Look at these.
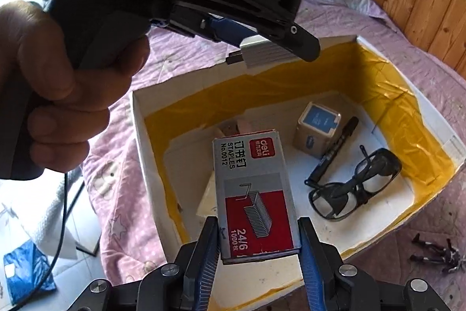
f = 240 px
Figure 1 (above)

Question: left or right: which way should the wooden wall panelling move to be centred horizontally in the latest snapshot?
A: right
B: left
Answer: B

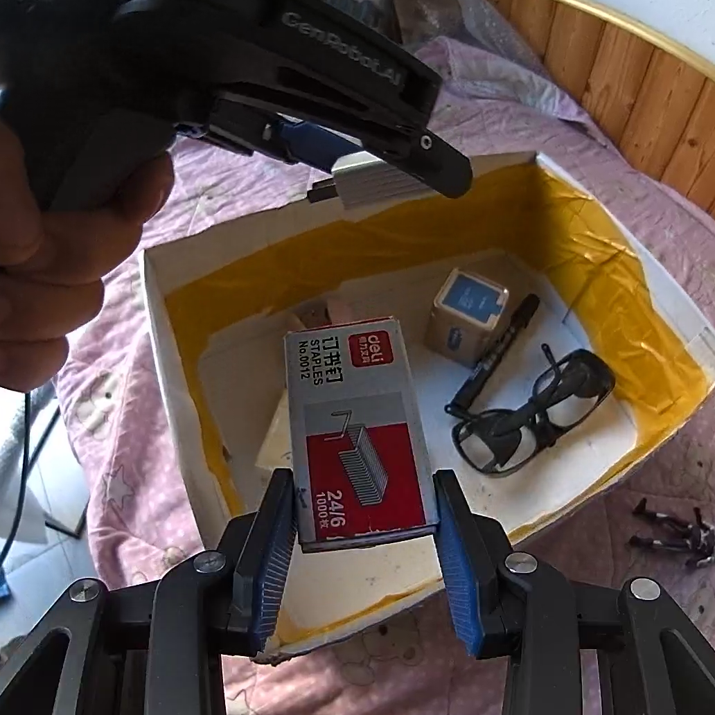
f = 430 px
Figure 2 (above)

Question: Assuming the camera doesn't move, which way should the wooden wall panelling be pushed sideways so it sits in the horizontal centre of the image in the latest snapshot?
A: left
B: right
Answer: A

